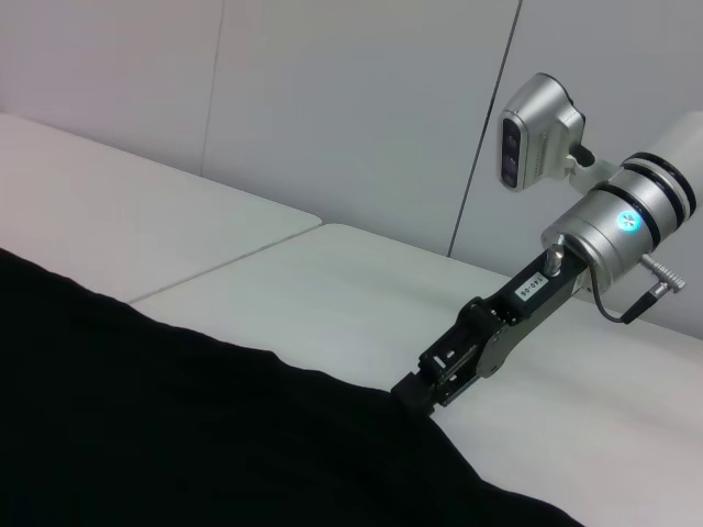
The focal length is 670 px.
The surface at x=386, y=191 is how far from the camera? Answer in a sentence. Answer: The camera is 34.6 inches from the surface at x=386, y=191.
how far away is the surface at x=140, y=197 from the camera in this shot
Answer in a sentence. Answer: Its depth is about 31.8 inches.
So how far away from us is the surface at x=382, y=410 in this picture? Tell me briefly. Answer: Around 17.6 inches.
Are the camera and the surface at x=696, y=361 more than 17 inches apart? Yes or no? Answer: yes
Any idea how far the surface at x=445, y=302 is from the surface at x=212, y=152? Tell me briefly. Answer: About 17.2 inches.
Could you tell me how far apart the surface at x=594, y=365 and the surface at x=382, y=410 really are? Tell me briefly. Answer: About 10.7 inches.
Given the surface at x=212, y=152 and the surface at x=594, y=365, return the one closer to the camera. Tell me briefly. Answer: Going with the surface at x=594, y=365.
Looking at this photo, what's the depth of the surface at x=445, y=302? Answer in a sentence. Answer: Its depth is about 27.4 inches.
